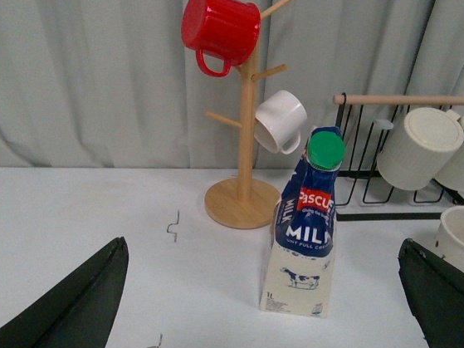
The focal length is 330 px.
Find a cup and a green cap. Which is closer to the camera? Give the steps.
Cup: pixel (281, 115), depth ≈ 46.5 cm
Green cap: pixel (325, 149), depth ≈ 26.9 cm
Compare the depths: 26.9 < 46.5
Closer: green cap
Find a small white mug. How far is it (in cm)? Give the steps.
Location: (420, 145)
Opposite edges: (398, 126), (443, 165)
Span in pixels = √((443 - 398)² + (165 - 126)²) = 60 px
Real span ≈ 7.6 cm
Distance = focal length × real span / span in pixels = 330 × 7.6 / 60 = 41.8 cm
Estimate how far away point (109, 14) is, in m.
0.452
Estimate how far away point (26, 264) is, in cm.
42.8
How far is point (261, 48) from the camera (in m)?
0.489
